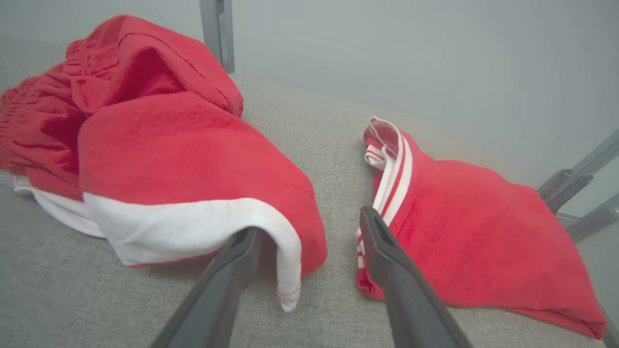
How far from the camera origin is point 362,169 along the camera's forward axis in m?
0.233

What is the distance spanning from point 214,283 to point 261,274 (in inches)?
3.27

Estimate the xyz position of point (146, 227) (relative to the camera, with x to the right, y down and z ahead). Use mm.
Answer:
(-69, 15, 101)

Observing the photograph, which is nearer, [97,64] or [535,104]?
[97,64]

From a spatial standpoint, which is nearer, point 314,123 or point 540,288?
point 540,288

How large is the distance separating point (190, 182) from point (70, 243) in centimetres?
9.3

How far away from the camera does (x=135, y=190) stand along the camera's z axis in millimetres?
107

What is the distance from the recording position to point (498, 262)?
163mm

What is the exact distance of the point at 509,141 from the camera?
23.51 inches

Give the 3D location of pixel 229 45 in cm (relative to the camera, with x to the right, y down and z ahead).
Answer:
(-19.2, -35.5, 56.8)

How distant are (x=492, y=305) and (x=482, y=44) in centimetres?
54.1

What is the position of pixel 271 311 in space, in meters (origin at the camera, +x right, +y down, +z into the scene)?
(-0.022, 0.068, 0.136)

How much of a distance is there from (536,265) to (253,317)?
198 mm

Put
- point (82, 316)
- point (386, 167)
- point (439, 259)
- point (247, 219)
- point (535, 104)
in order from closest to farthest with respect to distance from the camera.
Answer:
point (247, 219) < point (82, 316) < point (439, 259) < point (386, 167) < point (535, 104)

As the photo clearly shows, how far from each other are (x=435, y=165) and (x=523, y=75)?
477mm

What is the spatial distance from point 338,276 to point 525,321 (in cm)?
13.7

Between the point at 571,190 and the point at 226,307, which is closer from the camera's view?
the point at 226,307

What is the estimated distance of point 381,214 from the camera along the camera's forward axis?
0.167 m

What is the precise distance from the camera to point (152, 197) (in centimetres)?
10.6

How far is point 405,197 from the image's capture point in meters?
0.169

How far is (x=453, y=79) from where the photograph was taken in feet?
1.735

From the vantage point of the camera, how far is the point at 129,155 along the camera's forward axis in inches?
4.55

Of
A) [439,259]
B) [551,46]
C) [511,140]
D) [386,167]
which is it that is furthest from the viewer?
[511,140]
